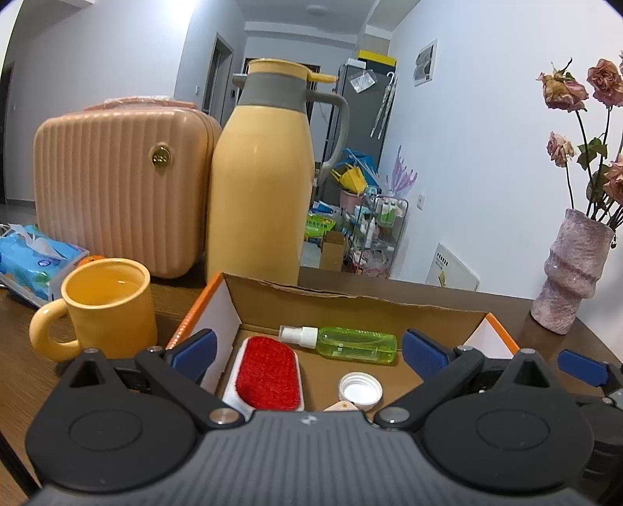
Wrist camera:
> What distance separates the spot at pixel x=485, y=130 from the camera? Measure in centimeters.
107.3
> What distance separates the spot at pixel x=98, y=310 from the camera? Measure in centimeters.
19.4
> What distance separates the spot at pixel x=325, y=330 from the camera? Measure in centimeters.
30.7
